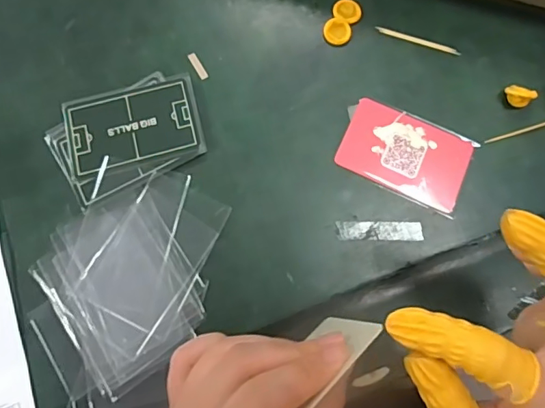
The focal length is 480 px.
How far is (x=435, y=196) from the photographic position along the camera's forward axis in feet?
1.068

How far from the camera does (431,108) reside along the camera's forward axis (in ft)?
1.093

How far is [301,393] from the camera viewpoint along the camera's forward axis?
0.207 m

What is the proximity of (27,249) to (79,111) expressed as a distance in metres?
0.094

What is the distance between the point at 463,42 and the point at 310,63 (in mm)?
115

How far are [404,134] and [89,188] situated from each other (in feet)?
0.708

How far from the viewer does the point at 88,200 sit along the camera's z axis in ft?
1.065

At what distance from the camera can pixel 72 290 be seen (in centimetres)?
31.9

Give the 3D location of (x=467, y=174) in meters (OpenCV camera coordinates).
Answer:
(0.135, -0.023, 0.326)

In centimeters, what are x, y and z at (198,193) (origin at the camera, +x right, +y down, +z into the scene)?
(-4.8, -1.0, 32.5)

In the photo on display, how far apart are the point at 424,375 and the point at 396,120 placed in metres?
0.178

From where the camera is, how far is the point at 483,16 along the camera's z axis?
0.335 m

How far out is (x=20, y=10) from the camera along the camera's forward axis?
13.67 inches

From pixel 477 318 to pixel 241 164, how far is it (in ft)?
0.621

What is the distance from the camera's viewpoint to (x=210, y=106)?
336 millimetres

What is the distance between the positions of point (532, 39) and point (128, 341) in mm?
348

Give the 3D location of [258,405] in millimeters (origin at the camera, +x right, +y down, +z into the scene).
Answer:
(-5, 75, 203)

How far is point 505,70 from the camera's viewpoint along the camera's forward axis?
0.337 metres
